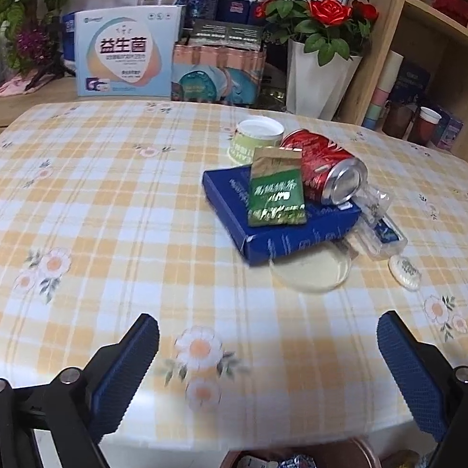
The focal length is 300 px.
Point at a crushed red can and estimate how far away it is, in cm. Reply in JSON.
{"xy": [333, 174], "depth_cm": 28.9}
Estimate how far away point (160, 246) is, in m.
0.291
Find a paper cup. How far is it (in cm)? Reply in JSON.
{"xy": [258, 131], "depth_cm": 40.7}
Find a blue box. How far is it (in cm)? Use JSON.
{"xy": [226, 188], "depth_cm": 31.1}
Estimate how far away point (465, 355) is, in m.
0.260
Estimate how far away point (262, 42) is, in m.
0.642
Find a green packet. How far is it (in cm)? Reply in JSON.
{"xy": [277, 201], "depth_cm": 28.2}
